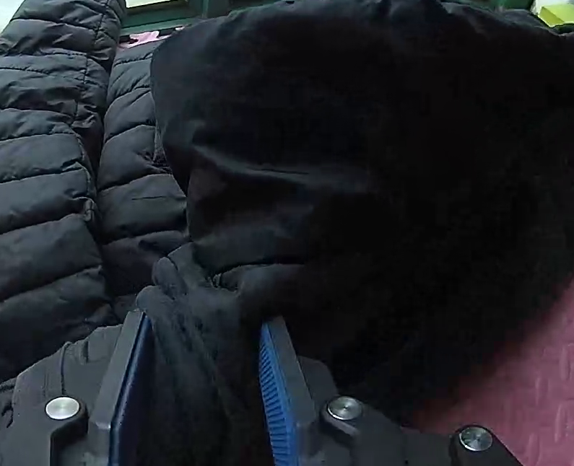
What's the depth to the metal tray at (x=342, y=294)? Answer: I don't see a metal tray.
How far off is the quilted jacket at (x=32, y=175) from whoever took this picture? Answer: 8.3 inches.
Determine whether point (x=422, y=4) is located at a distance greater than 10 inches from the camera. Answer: No.
